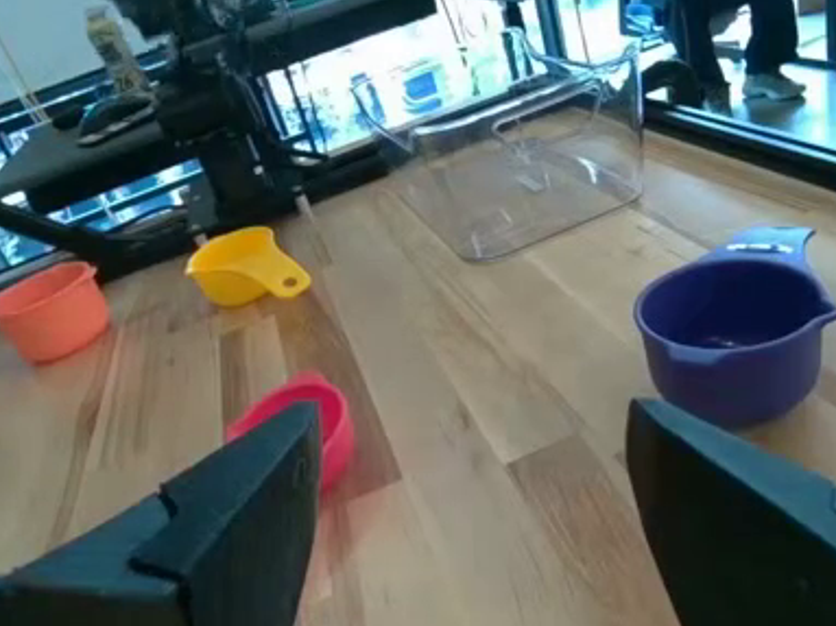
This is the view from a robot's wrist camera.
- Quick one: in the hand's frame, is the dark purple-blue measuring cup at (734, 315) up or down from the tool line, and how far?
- down: 64 mm
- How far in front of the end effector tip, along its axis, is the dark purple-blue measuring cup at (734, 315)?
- ~217 mm
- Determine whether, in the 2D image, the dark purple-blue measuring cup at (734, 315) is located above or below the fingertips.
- above
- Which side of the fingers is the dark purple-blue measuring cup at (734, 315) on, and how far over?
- right: 139 mm
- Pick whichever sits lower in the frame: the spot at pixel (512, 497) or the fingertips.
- the spot at pixel (512, 497)
